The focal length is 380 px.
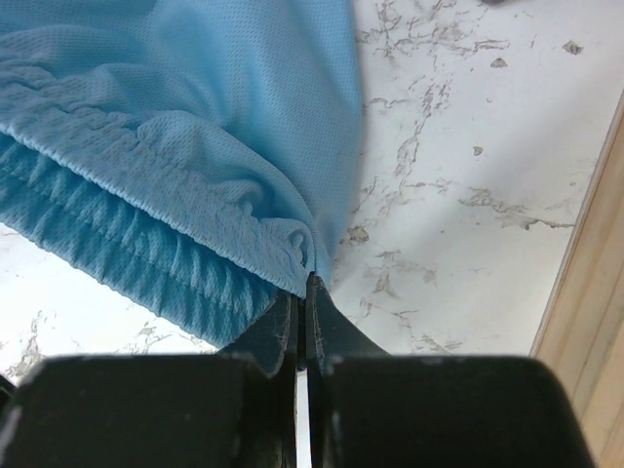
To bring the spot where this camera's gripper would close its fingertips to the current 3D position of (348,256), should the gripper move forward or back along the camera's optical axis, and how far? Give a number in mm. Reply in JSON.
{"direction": "forward", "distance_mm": 78}

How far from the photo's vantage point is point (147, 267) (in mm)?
161

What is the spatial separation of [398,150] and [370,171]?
1.9cm

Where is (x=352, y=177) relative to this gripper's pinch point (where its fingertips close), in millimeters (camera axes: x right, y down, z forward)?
(25, -52, 62)

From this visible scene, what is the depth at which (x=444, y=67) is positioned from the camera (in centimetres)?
20.8

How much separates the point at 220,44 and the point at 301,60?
4.1 cm

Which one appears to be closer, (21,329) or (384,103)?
(384,103)

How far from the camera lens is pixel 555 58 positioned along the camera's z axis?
206 millimetres

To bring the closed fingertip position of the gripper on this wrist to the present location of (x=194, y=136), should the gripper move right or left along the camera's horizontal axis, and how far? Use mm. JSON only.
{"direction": "left", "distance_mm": 48}

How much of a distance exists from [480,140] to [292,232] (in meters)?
0.13

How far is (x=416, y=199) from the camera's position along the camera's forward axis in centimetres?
22.0

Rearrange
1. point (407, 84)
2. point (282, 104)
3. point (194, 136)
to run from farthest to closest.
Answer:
point (407, 84)
point (282, 104)
point (194, 136)

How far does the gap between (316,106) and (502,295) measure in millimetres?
157

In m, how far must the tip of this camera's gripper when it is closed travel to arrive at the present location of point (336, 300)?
0.09

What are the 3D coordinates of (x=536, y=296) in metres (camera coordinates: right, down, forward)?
(0.138, 0.038, 0.229)

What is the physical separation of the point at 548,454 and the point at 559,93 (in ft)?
0.77

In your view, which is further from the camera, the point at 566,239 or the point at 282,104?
the point at 566,239

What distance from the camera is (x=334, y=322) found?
9.8 centimetres

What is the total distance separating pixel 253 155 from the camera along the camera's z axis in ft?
0.58

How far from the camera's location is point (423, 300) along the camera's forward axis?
0.757ft

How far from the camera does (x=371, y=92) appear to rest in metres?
0.21

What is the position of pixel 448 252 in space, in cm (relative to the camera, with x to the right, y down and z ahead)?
(8.2, 1.0, 22.5)

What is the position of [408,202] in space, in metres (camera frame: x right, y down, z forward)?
(0.057, -0.019, 0.221)

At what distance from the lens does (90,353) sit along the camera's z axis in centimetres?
24.0

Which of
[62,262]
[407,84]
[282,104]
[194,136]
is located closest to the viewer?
[194,136]

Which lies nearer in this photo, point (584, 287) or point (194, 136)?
point (194, 136)

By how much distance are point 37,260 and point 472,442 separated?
0.27m
